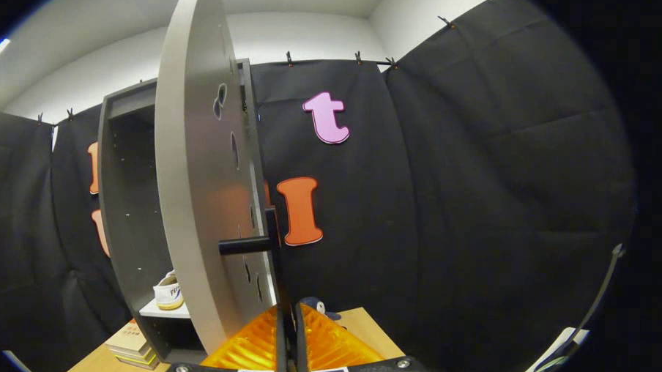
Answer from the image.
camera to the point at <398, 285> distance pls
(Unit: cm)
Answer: 109.9 centimetres
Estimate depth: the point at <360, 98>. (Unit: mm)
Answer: 1173 millimetres
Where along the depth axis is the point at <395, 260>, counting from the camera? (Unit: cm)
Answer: 110.7 centimetres
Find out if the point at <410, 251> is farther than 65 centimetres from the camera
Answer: yep
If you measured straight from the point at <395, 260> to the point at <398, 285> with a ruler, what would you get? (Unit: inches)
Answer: 6.3 inches
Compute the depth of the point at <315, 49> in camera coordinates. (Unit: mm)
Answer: 1226 millimetres
